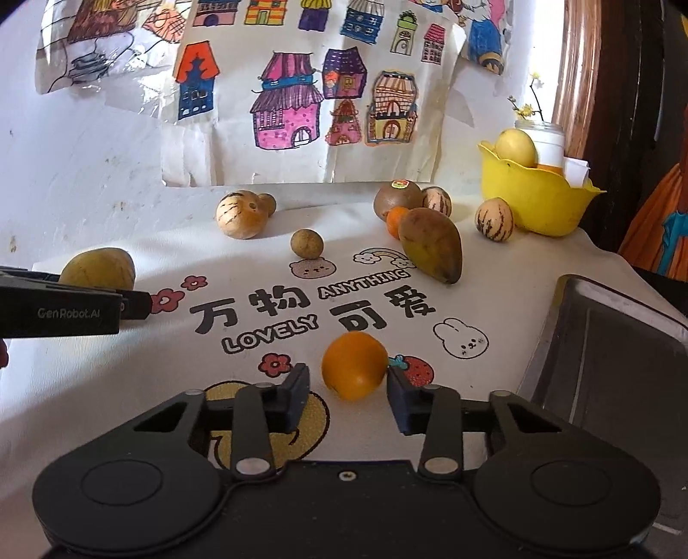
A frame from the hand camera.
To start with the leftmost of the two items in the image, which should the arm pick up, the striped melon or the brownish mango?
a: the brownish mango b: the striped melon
b

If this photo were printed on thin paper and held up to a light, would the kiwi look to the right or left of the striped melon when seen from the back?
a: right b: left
b

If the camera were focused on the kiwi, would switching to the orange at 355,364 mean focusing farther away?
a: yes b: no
b

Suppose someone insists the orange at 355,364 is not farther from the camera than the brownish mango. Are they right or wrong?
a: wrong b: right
b

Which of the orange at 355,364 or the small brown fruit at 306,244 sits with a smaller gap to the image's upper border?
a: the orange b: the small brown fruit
b

